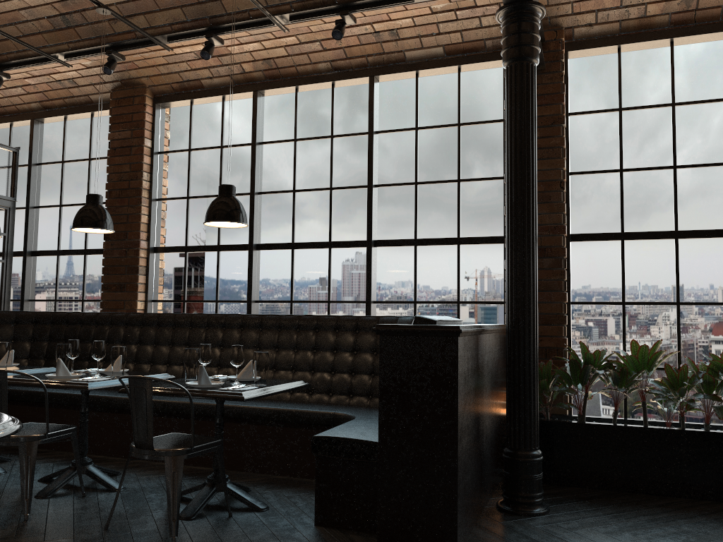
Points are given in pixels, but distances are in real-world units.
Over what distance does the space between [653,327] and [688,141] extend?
148cm

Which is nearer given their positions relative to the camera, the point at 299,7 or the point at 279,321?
the point at 299,7

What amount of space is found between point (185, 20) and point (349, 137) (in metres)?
1.75

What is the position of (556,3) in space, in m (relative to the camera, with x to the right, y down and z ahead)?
(1.53, -2.10, 4.91)

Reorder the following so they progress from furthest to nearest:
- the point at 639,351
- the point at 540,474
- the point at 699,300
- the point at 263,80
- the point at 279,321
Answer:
the point at 263,80
the point at 279,321
the point at 699,300
the point at 639,351
the point at 540,474

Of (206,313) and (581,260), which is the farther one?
(206,313)

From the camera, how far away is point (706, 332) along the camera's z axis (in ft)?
15.7

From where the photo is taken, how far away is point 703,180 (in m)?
4.86

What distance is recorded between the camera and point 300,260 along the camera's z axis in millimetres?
6006

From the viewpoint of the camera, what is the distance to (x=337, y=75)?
233 inches

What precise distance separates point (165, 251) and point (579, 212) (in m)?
4.09

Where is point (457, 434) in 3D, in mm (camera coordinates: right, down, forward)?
(492, 835, 3198)

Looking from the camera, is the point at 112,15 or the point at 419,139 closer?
the point at 112,15

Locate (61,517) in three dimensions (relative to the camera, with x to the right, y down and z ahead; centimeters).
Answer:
(-175, 144, 365)

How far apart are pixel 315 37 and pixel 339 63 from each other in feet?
1.18

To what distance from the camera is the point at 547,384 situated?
15.0ft

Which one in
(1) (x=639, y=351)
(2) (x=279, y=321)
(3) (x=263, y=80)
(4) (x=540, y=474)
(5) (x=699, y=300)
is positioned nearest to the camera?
(4) (x=540, y=474)

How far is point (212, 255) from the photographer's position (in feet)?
20.8

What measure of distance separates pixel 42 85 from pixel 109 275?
2251 millimetres

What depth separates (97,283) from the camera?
6.84 meters

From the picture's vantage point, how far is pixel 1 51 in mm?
5668

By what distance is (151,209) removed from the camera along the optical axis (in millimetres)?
6560

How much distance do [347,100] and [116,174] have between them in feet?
8.50
